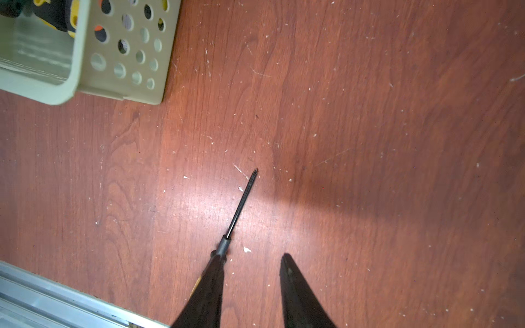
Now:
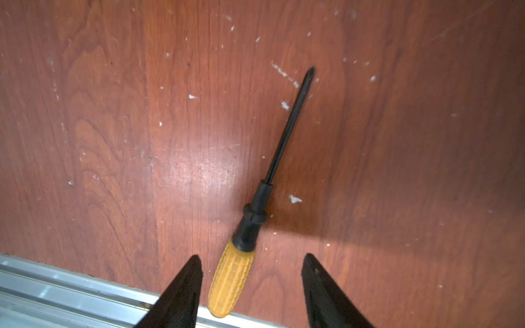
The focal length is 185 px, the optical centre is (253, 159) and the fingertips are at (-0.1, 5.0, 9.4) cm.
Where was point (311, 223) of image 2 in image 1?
[257, 268]
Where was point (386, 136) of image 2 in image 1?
[301, 214]
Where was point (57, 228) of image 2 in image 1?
[78, 256]
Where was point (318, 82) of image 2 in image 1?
[260, 178]
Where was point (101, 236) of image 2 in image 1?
[110, 265]
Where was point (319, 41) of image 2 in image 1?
[260, 156]
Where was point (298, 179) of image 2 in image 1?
[248, 236]
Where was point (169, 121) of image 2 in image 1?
[170, 190]
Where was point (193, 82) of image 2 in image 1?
[187, 169]
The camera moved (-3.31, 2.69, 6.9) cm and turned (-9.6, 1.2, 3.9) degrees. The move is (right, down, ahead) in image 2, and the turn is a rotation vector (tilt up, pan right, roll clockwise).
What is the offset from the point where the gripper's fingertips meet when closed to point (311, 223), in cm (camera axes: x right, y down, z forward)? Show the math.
Match in image 1: (257, 268)
Lens distortion: small
With the camera's turn undone = (257, 268) rotated by (9.6, -1.2, -3.9) degrees = (259, 229)
Parallax in x = 259 - 311 = -52 px
Pixels from centre = 259 - 253 = 6 px
Depth = (focal length * move right - pixels from centre * move ahead) / parallax = (185 * (-3.31) - 6 * 6.9) / (-52) = (-612.35 - 41.4) / (-52) = -653.75 / (-52) = 12.6 cm
Right of the camera ≈ 4.0 cm
Down from the camera ≈ 4.1 cm
From the fingertips = (right, down, depth) - fingertips = (4.0, 4.1, 12.6) - (-0.1, 5.0, 9.4) = (4.1, -0.9, 3.2) cm
Between the fingers? no
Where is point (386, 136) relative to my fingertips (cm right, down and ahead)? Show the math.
Match in image 1: (301, 214)
Lens distortion: small
With the camera's turn undone = (301, 214) rotated by (9.6, -1.2, -3.9) degrees = (298, 178)
Parallax in x = 298 - 386 = -88 px
Pixels from centre = 298 - 253 = 45 px
Depth = (focal length * move right - pixels from centre * move ahead) / parallax = (185 * (-3.31) - 45 * 6.9) / (-88) = (-612.35 - 310.5) / (-88) = -922.85 / (-88) = 10.5 cm
Right of the camera = (x - centre x) * depth / focal length = (386 - 253) * 10.5 / 185 = 7.5 cm
Down from the camera = (y - centre y) * depth / focal length = (136 - 159) * 10.5 / 185 = -1.3 cm
From the fingertips = (right, down, depth) - fingertips = (7.5, -1.3, 10.5) - (-0.1, 5.0, 9.4) = (7.6, -6.3, 1.1) cm
Between the fingers? no
